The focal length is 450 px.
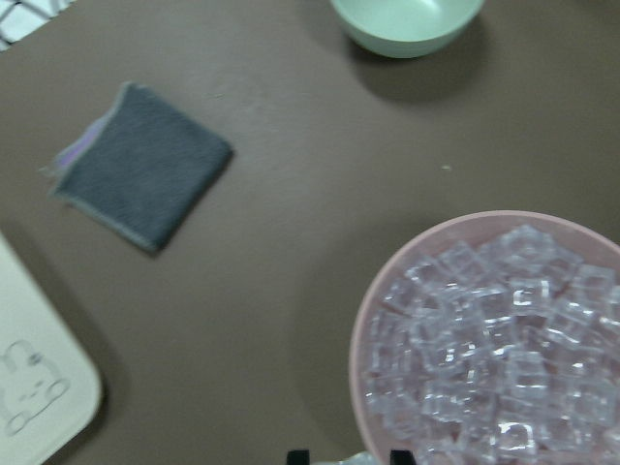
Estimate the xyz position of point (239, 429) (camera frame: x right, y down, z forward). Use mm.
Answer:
(-56, 154, 348)

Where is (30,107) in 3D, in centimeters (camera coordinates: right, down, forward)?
(-27.6, -12.2, 43.9)

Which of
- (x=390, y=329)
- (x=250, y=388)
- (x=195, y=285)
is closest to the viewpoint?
(x=390, y=329)

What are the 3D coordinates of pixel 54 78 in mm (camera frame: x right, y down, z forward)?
(-256, -152, 446)

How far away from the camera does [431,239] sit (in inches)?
11.13

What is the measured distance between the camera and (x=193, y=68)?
437 mm

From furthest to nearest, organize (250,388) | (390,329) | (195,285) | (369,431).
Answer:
1. (195,285)
2. (250,388)
3. (390,329)
4. (369,431)

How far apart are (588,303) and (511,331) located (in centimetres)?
5.0

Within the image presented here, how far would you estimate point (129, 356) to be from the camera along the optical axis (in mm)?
369

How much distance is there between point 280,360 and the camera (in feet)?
1.178

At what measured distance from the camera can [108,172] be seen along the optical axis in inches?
15.91

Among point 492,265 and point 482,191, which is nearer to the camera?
point 492,265

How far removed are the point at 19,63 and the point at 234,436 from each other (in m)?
0.420

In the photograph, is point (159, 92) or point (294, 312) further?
point (159, 92)

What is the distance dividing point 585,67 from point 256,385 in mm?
402

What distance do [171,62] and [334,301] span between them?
283 millimetres

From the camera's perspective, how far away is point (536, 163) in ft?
1.263

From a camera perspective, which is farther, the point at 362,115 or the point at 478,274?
the point at 362,115

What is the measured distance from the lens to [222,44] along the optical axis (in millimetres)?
442

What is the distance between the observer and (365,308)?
0.268 m

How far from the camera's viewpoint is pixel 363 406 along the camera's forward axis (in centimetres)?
27.1

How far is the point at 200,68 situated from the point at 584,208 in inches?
14.54

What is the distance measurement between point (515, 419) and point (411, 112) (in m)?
0.261
